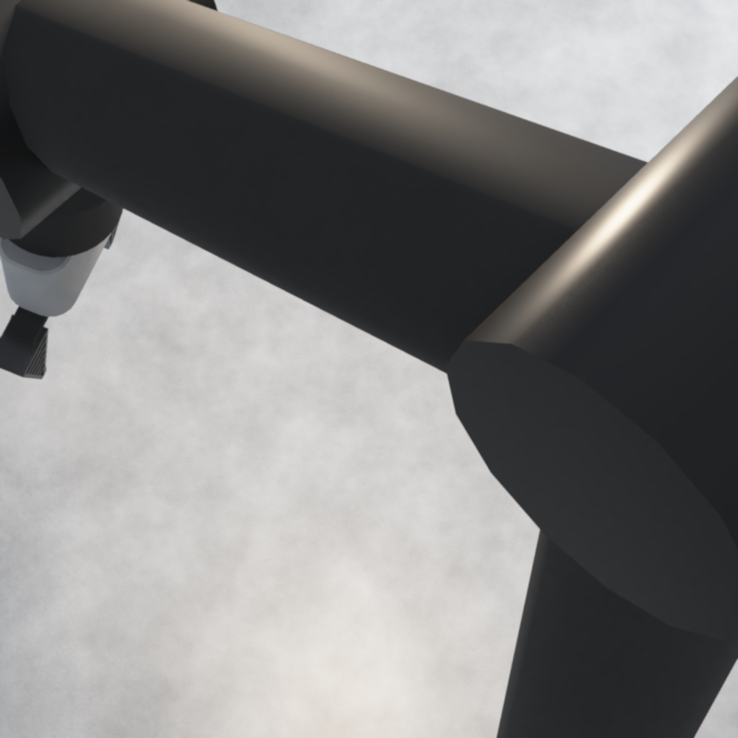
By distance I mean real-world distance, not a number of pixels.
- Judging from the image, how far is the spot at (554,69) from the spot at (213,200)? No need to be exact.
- 0.9 m
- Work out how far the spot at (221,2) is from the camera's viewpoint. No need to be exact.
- 1.5 m
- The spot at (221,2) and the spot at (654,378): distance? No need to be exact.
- 1.1 m
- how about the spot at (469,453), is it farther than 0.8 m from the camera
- yes
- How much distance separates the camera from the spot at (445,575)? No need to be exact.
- 1.3 m
